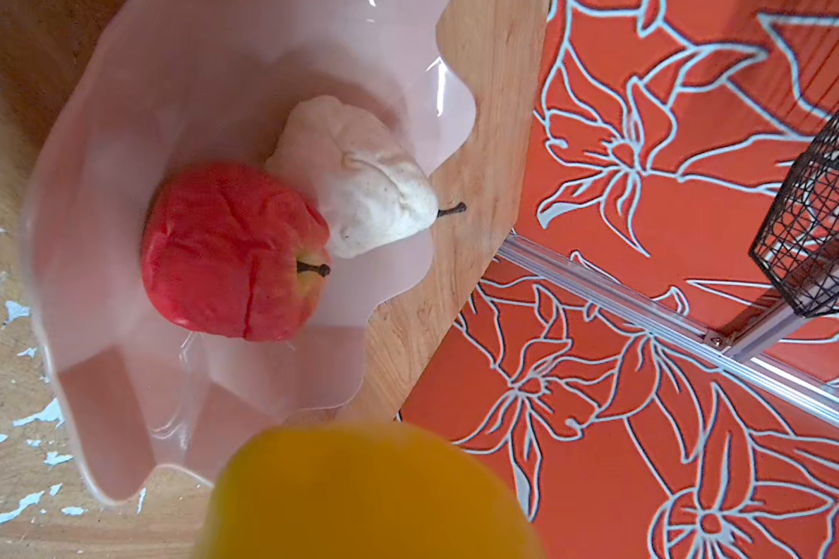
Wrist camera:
**Question:** Is the apple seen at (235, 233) less than 20 cm in width?
(A) No (B) Yes
**Answer:** B

**Question:** Would the apple have to shift to the right or to the left to be centred horizontally in the shot?
(A) left (B) right
**Answer:** B

